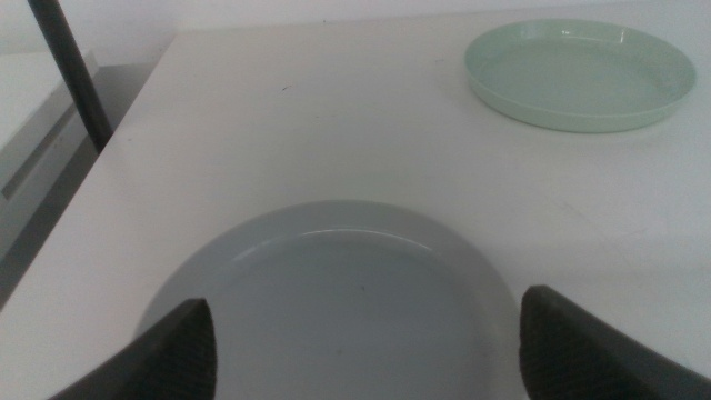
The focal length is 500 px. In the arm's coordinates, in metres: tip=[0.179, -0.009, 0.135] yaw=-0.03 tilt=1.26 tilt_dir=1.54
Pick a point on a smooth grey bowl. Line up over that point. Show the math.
Smooth grey bowl: pixel (332, 295)
Spot straight below the gripper: below the picture
Error right in the picture: about -0.017 m
Error up in the picture: about 0.110 m
Picture right, in the arm's axes = (cos(yaw), sin(yaw)) = (cos(-0.03), sin(-0.03)) = (1.000, -0.030)
Picture up, in the arm's axes = (-sin(yaw), cos(yaw)) = (0.030, 1.000)
Move = error right * picture right + error up * picture up = -0.017 * (1.000, -0.030) + 0.110 * (0.030, 1.000) = (-0.014, 0.111) m
New position = tip + move = (0.179, -0.009) + (-0.014, 0.111) = (0.165, 0.102) m
Distance to move = sqrt((-0.014)^2 + 0.111^2) = 0.112 m
Already lined up (within 0.02 m)? 0.112 >= 0.02, so no
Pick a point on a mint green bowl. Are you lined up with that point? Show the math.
Mint green bowl: pixel (578, 72)
Spot straight below the gripper: below the picture
Error right in the picture: about 0.208 m
Error up in the picture: about 0.368 m
Picture right, in the arm's axes = (cos(yaw), sin(yaw)) = (cos(-0.03), sin(-0.03)) = (1.000, -0.030)
Picture up, in the arm's axes = (-sin(yaw), cos(yaw)) = (0.030, 1.000)
Move = error right * picture right + error up * picture up = 0.208 * (1.000, -0.030) + 0.368 * (0.030, 1.000) = (0.219, 0.362) m
New position = tip + move = (0.179, -0.009) + (0.219, 0.362) = (0.398, 0.353) m
Distance to move = sqrt(0.219^2 + 0.362^2) = 0.423 m
Lined up (within 0.02 m)? 0.423 >= 0.02, so no
